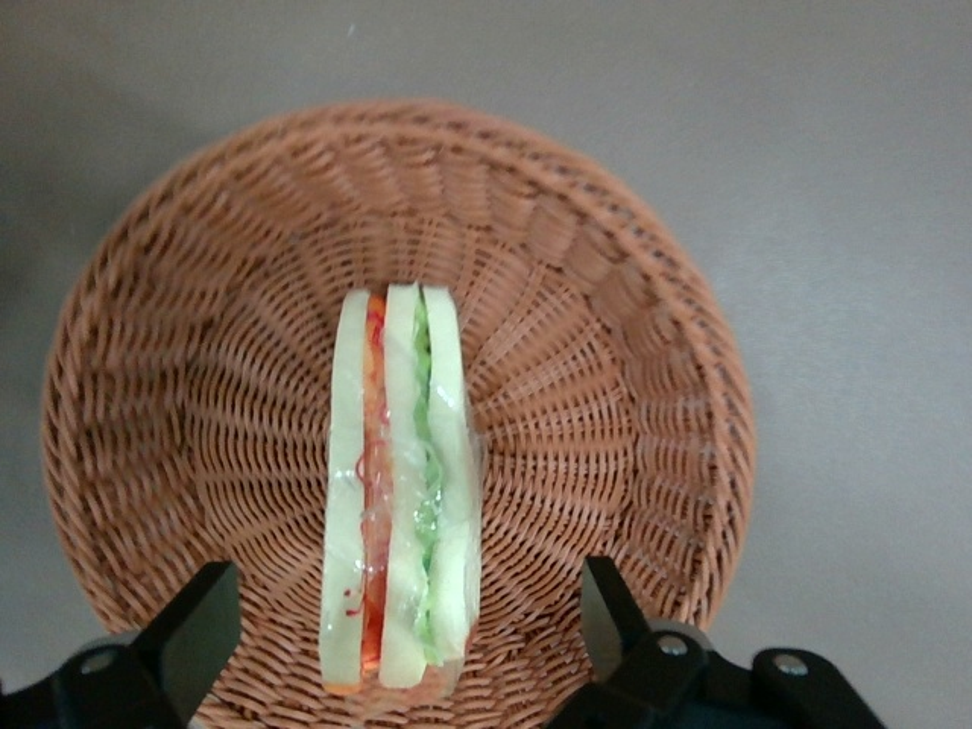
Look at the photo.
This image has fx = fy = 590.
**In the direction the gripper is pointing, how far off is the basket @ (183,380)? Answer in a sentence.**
The approach-axis offset between the TCP and the basket @ (183,380) is 123mm.

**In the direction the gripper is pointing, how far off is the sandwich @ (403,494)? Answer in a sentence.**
The approach-axis offset between the TCP and the sandwich @ (403,494) is 38mm.

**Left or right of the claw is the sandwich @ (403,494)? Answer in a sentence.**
For alignment with the sandwich @ (403,494), the direction of travel is left.

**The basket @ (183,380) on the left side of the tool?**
Yes

